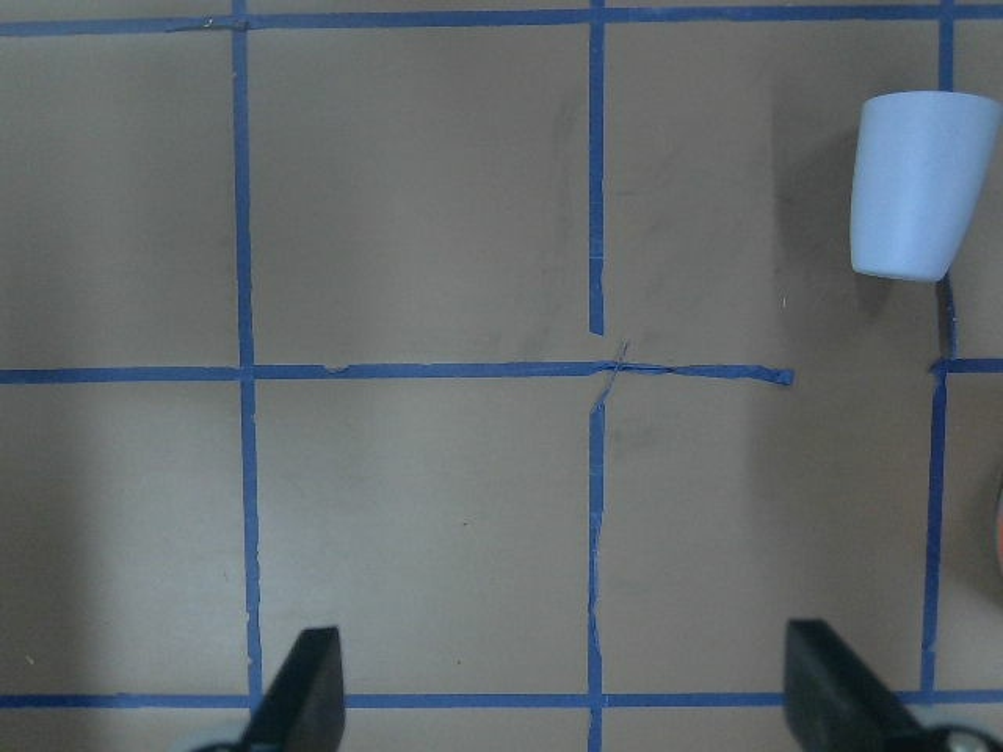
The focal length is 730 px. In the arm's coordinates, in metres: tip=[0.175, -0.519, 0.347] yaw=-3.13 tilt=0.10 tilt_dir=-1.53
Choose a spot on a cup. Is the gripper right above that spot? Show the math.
Cup: pixel (925, 148)
Spot straight below the gripper: (528, 459)
Offset right in the image ~ 0.236 m
Offset up in the image ~ 0.188 m
Image right, in the arm's axes = (cos(yaw), sin(yaw)) = (cos(-3.13), sin(-3.13)) = (-1.000, -0.012)
Image up, in the arm's axes = (-sin(yaw), cos(yaw)) = (0.012, -1.000)
Move = offset right * image right + offset up * image up = 0.236 * (-1.000, -0.012) + 0.188 * (0.012, -1.000) = (-0.234, -0.191) m
Target = tip + move = (0.175, -0.519) + (-0.234, -0.191) = (-0.059, -0.710) m
Distance to move = sqrt((-0.234)**2 + (-0.191)**2) = 0.302 m
Lined up (within 0.02 m)? 0.302 >= 0.02, so no
